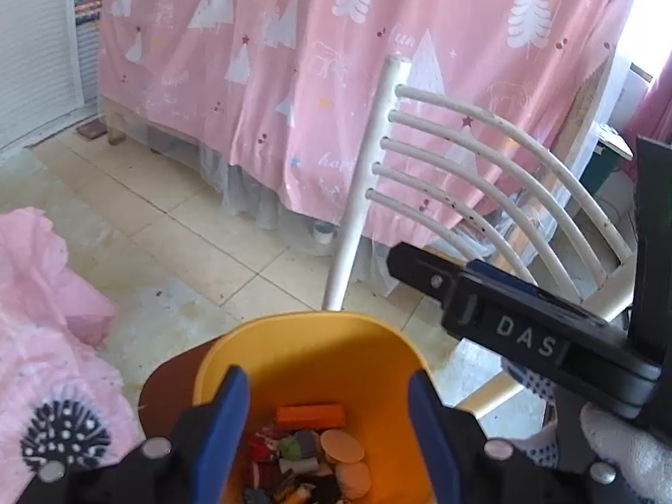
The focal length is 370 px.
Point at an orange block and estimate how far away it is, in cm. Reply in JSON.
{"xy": [310, 415], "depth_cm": 46.7}
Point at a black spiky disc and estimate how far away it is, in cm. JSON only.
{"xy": [65, 434], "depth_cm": 14.1}
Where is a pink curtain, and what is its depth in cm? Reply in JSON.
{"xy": [352, 49], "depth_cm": 91.5}
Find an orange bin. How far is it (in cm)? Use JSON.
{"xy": [370, 356], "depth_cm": 39.0}
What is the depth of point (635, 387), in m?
0.085
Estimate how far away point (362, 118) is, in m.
0.989
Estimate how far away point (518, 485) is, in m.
0.063
